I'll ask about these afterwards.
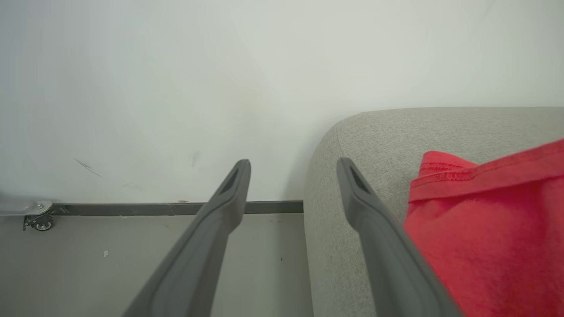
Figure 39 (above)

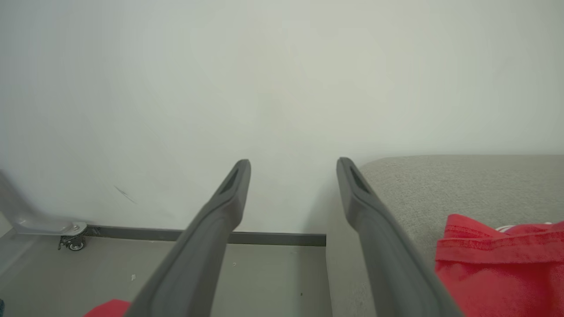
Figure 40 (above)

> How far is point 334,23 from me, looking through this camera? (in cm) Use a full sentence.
The distance between the lens and point 334,23 is 32.6 centimeters.
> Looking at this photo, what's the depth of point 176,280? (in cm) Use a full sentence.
Point 176,280 is at a depth of 5.9 centimeters.
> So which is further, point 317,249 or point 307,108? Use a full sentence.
Of point 317,249 and point 307,108, the one sitting further away is point 317,249.
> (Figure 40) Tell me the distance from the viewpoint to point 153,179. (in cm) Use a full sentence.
The z-distance from the camera to point 153,179 is 52.2 centimeters.
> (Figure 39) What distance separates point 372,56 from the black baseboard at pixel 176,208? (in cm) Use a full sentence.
The estimated distance from the black baseboard at pixel 176,208 to point 372,56 is 57.4 centimeters.
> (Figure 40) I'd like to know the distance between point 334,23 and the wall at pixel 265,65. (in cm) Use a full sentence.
The 3D distance between point 334,23 and the wall at pixel 265,65 comes to 12.5 centimeters.
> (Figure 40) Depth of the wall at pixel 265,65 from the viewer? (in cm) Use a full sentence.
The camera sees the wall at pixel 265,65 at a depth of 36.9 centimeters.
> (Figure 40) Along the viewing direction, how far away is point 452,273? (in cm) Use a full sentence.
In camera coordinates, point 452,273 has a depth of 16.3 centimeters.
